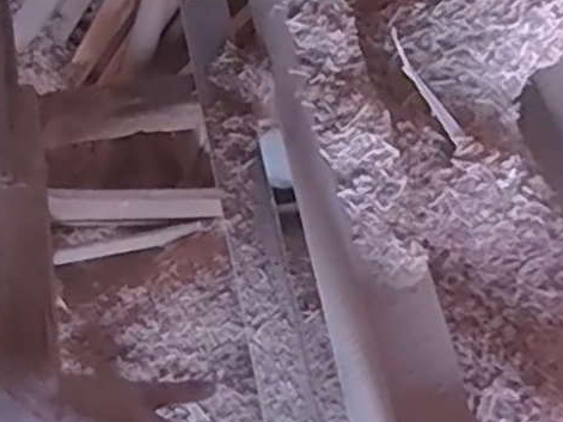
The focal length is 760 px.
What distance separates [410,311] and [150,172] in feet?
2.395

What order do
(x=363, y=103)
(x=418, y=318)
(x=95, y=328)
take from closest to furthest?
1. (x=418, y=318)
2. (x=363, y=103)
3. (x=95, y=328)

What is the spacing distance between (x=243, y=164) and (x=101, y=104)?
0.179m

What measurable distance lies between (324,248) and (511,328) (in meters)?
0.174

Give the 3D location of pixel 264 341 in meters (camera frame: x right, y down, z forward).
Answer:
(-0.019, 0.130, 0.764)

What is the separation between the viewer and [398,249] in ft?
2.302

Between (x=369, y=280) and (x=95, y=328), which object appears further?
(x=95, y=328)

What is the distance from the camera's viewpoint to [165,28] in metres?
1.320

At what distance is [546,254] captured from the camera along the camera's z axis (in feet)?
2.488

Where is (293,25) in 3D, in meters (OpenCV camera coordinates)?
(0.008, -0.187, 0.798)

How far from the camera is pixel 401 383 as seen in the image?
2.181ft

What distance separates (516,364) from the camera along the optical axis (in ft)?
2.366

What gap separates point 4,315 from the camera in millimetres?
620

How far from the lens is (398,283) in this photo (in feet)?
2.276

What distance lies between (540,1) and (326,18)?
0.218 meters

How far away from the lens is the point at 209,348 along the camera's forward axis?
1.133 m

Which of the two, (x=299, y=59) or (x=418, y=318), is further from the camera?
(x=299, y=59)

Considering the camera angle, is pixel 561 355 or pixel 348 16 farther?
pixel 348 16

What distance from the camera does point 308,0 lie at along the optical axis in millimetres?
802

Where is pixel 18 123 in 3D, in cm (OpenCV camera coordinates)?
(-25.8, -8.7, 71.6)

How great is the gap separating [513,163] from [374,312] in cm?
21.3

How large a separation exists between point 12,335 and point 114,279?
69.5cm

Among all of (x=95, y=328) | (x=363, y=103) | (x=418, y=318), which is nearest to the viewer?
(x=418, y=318)
